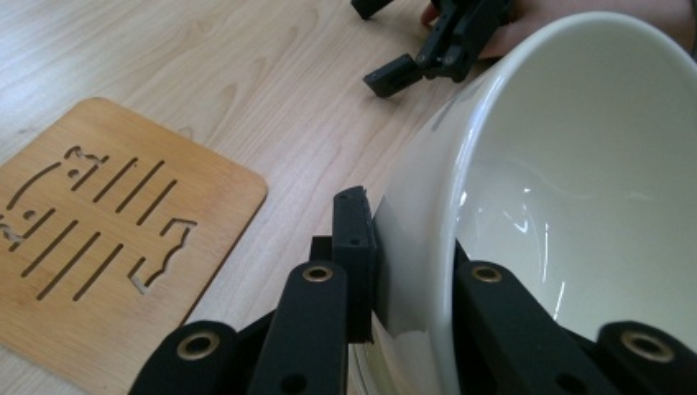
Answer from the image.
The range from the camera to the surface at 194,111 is 0.250 metres.
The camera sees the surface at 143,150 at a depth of 0.226 metres.
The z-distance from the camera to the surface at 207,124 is 0.247 metres.
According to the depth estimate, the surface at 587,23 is 0.107 metres from the camera.
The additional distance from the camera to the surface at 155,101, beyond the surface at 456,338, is 0.177 metres.
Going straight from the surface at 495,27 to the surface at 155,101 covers 0.242 metres.
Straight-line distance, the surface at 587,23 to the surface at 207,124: 0.220 metres.
